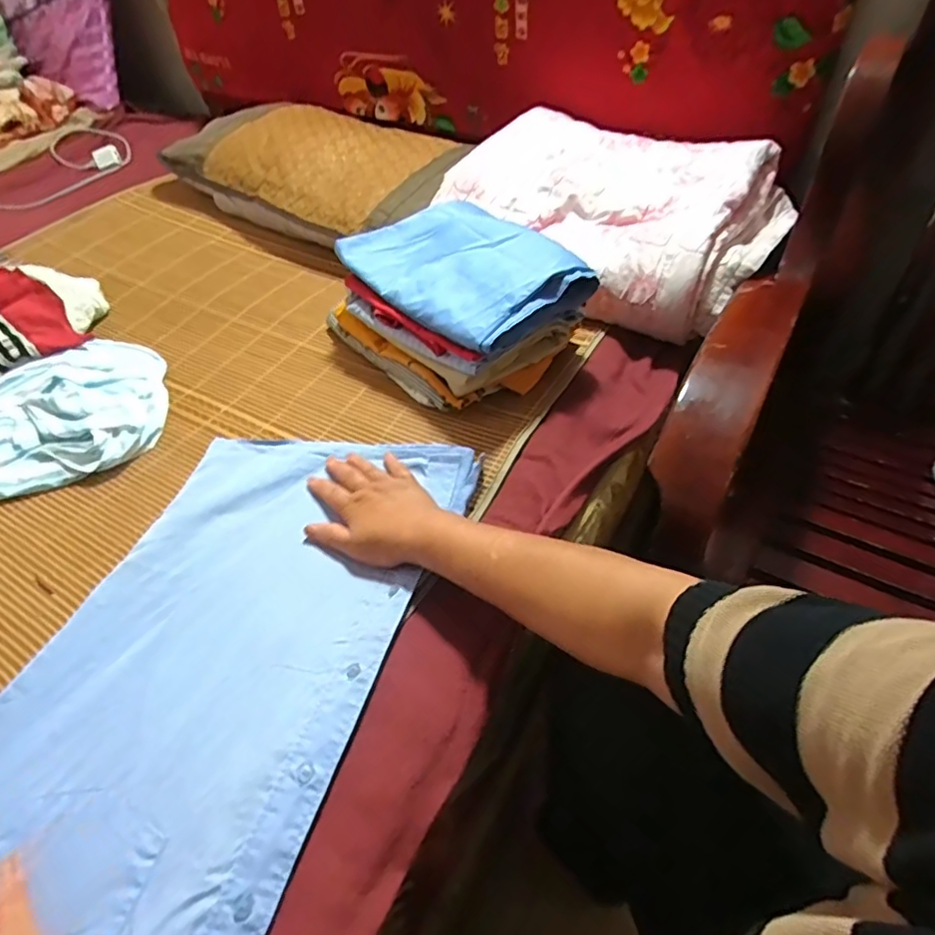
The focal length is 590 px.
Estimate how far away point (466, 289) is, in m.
0.674
